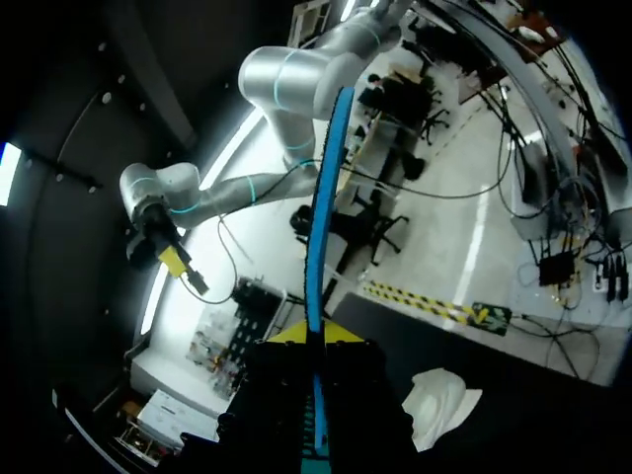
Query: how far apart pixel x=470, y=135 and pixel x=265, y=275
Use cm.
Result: About 320.5 centimeters, straight-line.
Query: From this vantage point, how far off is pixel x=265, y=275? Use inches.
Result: 117.3 inches.
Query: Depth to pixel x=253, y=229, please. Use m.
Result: That's 3.007 meters.
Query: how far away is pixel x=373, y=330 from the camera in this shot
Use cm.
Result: Approximately 55.7 centimeters.
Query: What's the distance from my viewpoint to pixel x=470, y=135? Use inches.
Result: 60.2 inches or so.
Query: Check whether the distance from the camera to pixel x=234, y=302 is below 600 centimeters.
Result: yep
